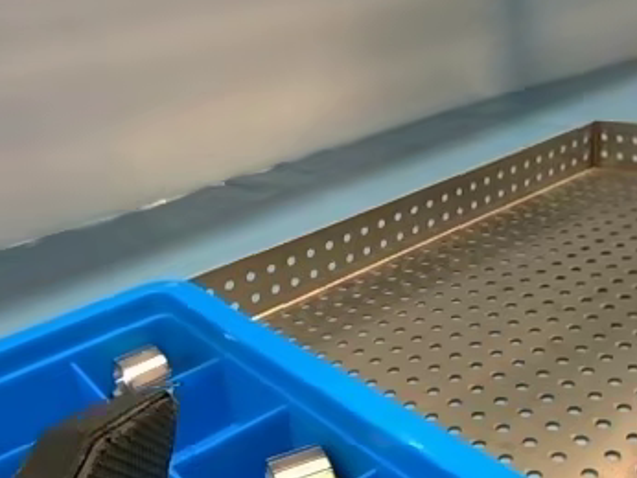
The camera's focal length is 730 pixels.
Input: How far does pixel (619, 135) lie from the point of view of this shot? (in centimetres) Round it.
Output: About 60 centimetres
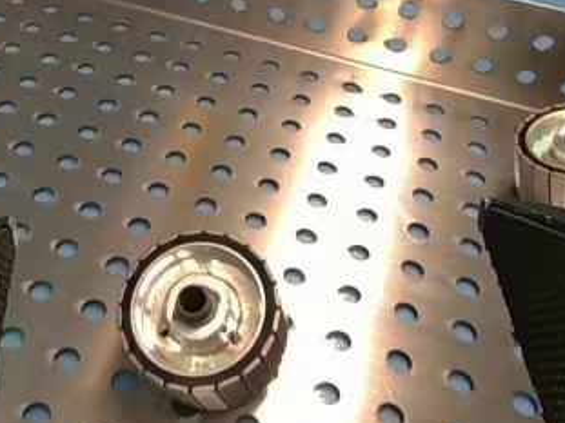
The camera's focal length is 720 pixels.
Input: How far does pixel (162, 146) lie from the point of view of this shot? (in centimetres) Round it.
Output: About 22 centimetres
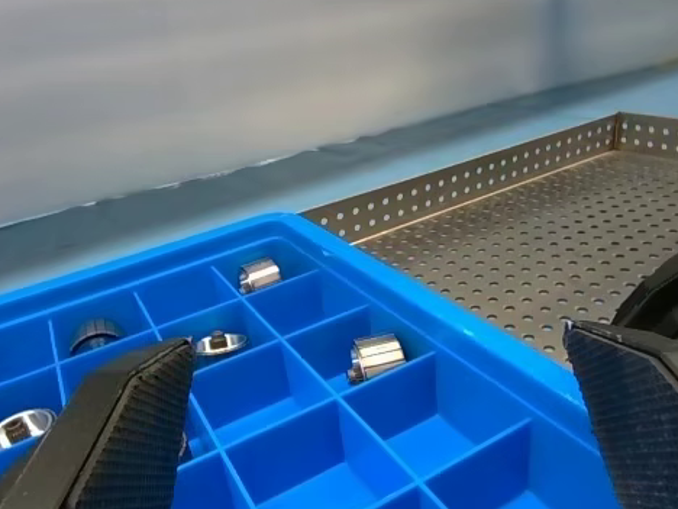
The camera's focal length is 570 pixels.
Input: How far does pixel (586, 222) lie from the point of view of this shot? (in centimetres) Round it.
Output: About 46 centimetres
